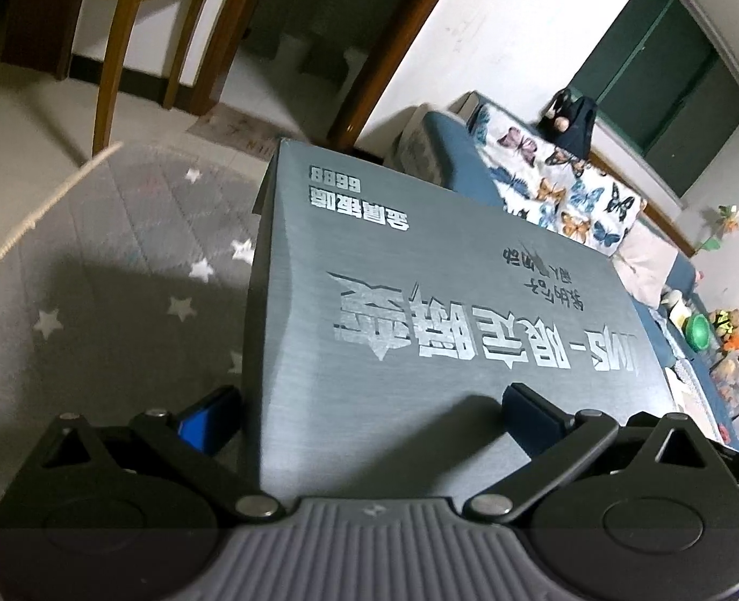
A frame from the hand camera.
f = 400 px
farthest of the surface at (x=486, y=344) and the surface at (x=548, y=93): surface at (x=548, y=93)
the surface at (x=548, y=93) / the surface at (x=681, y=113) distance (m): 1.76
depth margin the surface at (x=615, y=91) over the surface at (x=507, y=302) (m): 2.04
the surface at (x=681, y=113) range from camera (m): 2.23
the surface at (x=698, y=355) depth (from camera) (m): 2.03
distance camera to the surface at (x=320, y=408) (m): 0.12
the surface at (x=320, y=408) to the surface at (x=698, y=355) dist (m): 2.98
